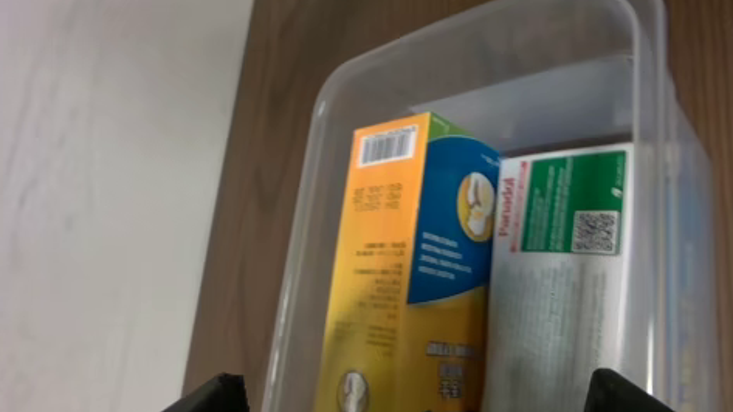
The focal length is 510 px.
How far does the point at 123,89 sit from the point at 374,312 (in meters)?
0.363

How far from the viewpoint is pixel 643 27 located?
0.111 m

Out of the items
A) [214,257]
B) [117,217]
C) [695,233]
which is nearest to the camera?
[695,233]

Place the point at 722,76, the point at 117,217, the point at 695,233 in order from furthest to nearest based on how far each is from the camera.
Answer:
the point at 117,217 > the point at 722,76 > the point at 695,233

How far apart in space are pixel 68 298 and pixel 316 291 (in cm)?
28.3

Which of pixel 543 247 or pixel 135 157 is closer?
pixel 543 247

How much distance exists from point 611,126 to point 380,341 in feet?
0.379

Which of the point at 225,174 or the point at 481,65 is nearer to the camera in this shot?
the point at 481,65

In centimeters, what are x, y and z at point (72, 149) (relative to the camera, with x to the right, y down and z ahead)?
(-22.7, -4.3, 40.5)

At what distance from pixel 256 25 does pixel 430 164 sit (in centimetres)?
40.3

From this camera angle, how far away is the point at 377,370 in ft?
0.520

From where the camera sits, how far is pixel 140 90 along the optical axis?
44.6 cm

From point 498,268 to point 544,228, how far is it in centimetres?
2.3

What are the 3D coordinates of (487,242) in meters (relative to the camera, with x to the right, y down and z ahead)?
(0.045, 0.014, 0.185)

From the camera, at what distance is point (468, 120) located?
0.665 feet

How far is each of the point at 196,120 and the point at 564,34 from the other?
1.295 feet

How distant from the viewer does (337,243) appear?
0.202 metres

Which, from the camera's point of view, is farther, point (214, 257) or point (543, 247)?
point (214, 257)

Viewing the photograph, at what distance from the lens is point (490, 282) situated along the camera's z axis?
0.596 ft

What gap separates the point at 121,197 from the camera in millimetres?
425

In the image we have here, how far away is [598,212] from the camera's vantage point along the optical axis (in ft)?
0.523

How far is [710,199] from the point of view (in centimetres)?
18.1

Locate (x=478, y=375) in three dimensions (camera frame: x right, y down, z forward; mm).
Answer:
(39, 60, 172)
